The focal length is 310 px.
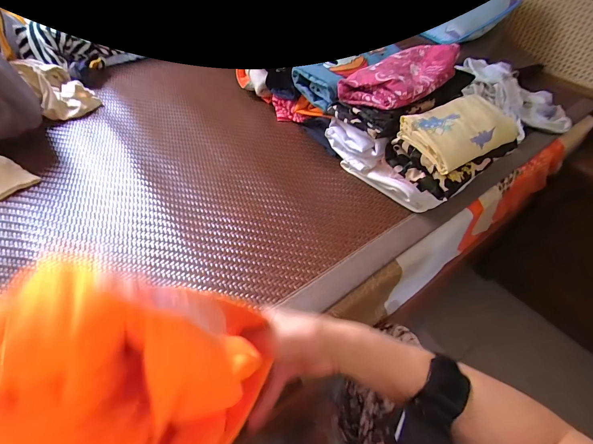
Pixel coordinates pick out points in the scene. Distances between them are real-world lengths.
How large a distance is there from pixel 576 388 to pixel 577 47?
110.5cm

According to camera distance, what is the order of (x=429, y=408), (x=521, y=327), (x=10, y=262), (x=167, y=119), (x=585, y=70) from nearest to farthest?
(x=429, y=408)
(x=10, y=262)
(x=167, y=119)
(x=585, y=70)
(x=521, y=327)

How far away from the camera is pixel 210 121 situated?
2.395 ft

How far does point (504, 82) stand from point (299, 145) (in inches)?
21.03

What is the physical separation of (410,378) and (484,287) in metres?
1.111

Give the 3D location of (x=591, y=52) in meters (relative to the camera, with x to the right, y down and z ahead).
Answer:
(0.879, -0.505, 0.930)

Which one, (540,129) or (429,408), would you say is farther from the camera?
(540,129)

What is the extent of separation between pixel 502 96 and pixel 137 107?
0.877 metres

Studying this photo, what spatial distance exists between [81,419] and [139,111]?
771mm

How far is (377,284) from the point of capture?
1.484 ft

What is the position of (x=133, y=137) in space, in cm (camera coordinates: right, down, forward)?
(-33.9, -17.7, 65.2)

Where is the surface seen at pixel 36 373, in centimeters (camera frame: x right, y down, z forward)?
(-7.2, 4.2, 8.7)

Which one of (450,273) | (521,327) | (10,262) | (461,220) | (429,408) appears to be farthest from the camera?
(450,273)

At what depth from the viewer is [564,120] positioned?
2.417ft

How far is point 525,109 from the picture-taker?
0.778 meters

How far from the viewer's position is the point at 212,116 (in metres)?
0.745

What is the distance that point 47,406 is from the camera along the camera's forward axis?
89 mm

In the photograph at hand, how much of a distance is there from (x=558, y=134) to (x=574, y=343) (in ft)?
2.151

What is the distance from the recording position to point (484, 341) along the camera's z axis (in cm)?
135.6

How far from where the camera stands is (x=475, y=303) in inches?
51.10

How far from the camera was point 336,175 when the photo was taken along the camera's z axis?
59.5 cm

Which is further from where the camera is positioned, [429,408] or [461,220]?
[461,220]

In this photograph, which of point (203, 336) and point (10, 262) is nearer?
point (203, 336)
